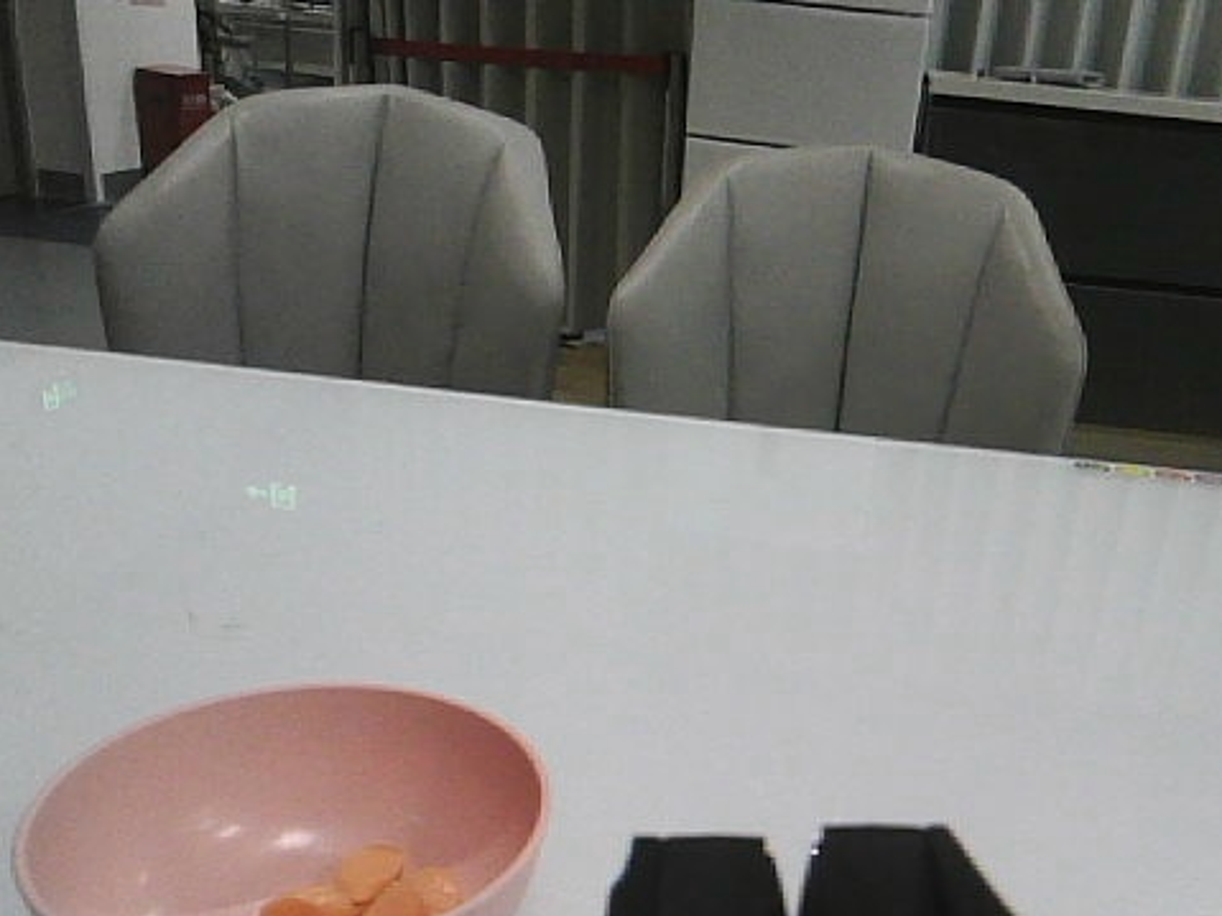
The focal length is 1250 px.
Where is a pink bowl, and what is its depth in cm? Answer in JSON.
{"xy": [223, 805], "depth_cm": 38.9}
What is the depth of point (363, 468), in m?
0.749
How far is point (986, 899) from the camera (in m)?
0.103
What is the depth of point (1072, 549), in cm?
72.7
